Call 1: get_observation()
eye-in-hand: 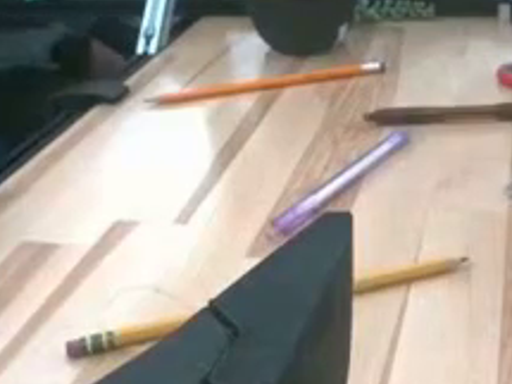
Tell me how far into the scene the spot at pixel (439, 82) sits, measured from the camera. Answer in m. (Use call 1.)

0.584

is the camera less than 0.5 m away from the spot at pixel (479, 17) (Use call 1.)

no

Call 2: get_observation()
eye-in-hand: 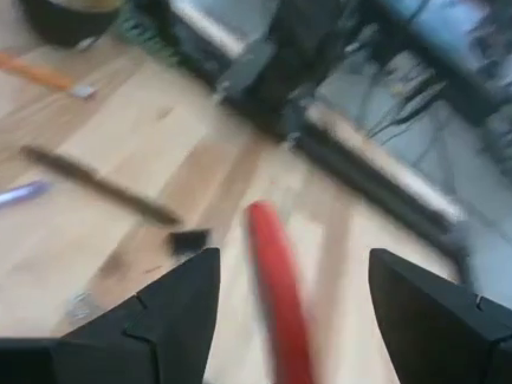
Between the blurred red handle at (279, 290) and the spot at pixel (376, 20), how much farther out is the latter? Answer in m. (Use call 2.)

0.743

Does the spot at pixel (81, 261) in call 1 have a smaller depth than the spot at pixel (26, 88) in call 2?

no

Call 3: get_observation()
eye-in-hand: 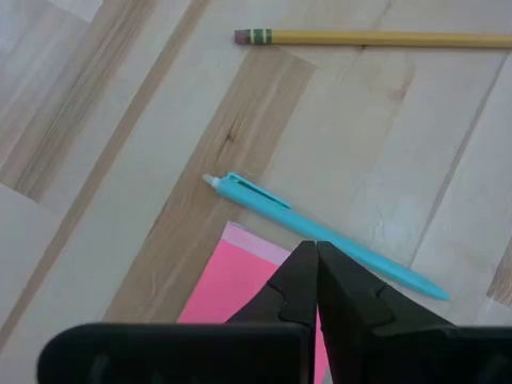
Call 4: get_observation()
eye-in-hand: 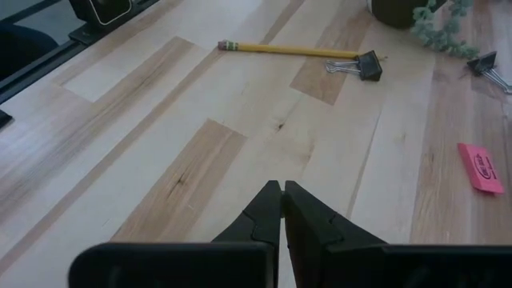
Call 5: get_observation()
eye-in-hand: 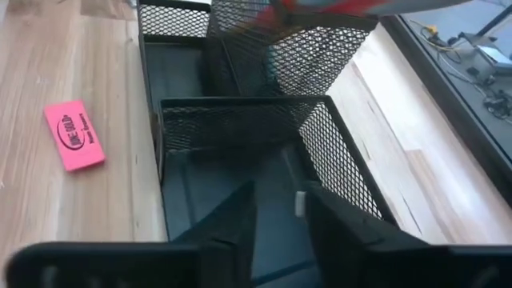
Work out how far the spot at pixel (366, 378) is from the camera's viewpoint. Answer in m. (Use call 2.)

0.349

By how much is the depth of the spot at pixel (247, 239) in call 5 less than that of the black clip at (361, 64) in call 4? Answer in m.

0.201

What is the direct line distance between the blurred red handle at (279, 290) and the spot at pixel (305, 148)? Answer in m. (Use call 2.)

0.417

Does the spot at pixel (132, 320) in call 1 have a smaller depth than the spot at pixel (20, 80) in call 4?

no

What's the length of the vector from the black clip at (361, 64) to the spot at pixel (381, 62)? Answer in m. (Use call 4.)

0.038

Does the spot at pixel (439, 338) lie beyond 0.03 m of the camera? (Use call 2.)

yes

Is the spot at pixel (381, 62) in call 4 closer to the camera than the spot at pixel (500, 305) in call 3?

no

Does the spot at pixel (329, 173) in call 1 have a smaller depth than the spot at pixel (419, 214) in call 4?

no

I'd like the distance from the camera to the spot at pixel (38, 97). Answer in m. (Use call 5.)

0.159

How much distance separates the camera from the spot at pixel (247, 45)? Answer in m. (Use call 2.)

0.608

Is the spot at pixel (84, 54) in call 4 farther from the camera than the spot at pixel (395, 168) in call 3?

yes

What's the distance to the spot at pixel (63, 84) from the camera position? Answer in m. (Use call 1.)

0.686

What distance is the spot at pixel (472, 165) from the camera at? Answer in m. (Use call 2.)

3.792

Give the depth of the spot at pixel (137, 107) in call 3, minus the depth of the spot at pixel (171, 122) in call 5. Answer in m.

0.054

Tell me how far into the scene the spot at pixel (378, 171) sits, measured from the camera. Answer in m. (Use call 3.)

0.188

